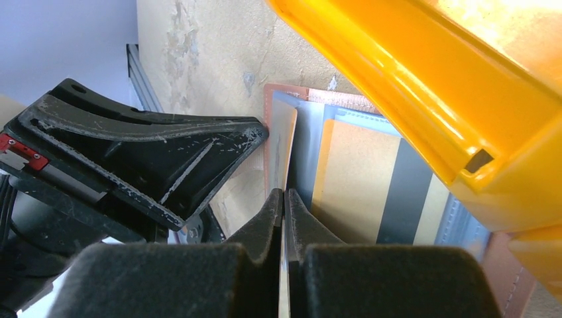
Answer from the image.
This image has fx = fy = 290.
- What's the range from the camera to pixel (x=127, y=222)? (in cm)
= 16.7
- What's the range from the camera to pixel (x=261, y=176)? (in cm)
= 22.2
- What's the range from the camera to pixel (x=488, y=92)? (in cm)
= 6.6
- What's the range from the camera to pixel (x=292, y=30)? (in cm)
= 15.9
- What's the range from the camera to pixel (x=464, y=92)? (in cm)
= 6.8
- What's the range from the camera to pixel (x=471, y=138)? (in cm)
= 6.5
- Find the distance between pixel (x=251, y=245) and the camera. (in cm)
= 7.6
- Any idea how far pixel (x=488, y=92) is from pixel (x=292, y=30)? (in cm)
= 11.8
